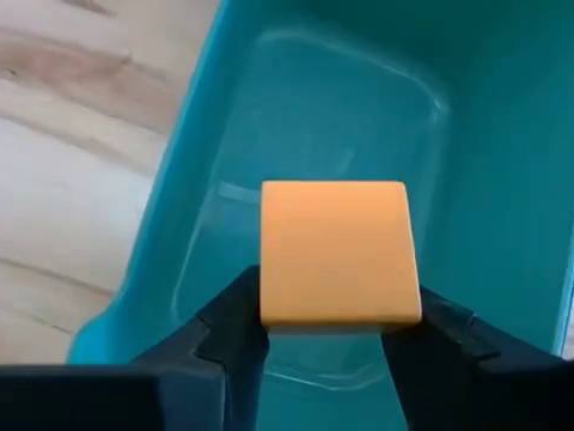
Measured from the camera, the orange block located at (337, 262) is 79 mm away.
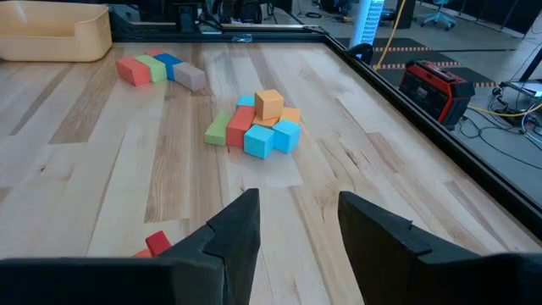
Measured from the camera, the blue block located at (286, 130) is 359 mm away.
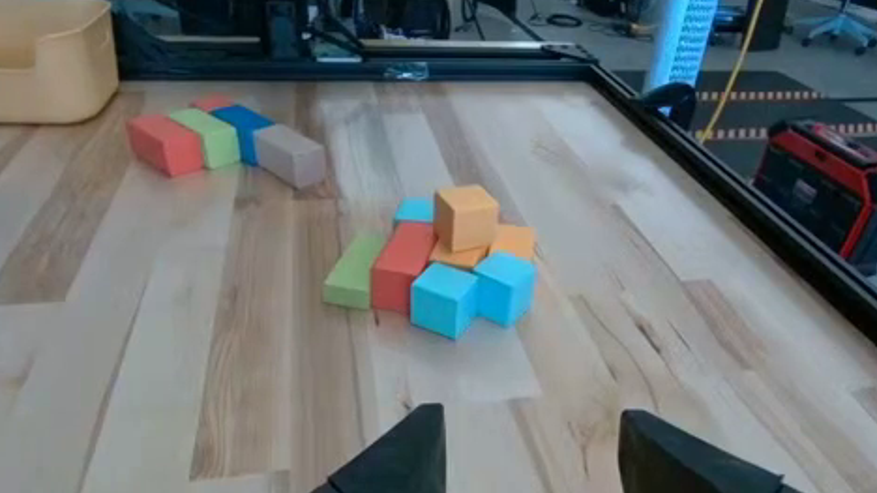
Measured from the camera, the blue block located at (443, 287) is 346 mm away.
